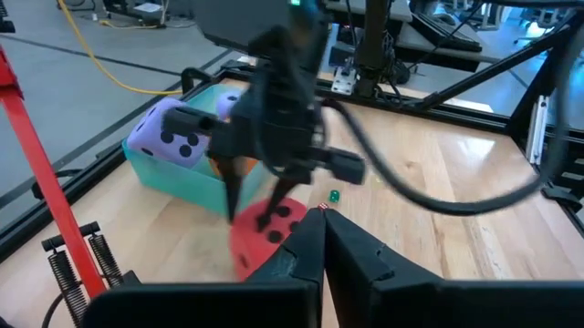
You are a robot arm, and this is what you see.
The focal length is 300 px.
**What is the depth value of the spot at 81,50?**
2.89 metres

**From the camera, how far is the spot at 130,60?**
2.84 metres

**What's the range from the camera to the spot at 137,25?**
3.69 metres

